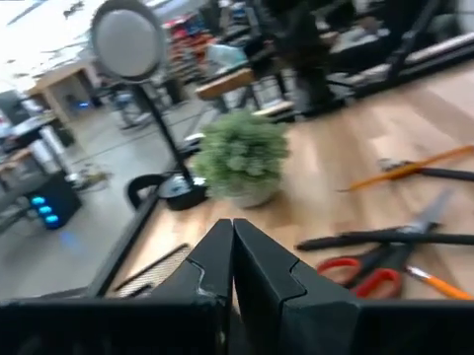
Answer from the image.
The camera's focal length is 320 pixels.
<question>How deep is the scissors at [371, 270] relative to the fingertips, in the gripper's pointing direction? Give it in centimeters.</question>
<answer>16 centimeters</answer>
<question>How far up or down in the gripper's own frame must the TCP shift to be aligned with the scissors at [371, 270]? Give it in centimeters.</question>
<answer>Down 13 centimeters</answer>
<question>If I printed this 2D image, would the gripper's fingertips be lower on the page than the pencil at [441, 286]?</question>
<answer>No</answer>
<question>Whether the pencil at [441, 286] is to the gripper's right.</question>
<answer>Yes</answer>
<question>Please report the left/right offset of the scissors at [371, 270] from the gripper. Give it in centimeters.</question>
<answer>Right 14 centimeters</answer>
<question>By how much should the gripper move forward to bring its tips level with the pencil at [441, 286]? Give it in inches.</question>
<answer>5 inches</answer>
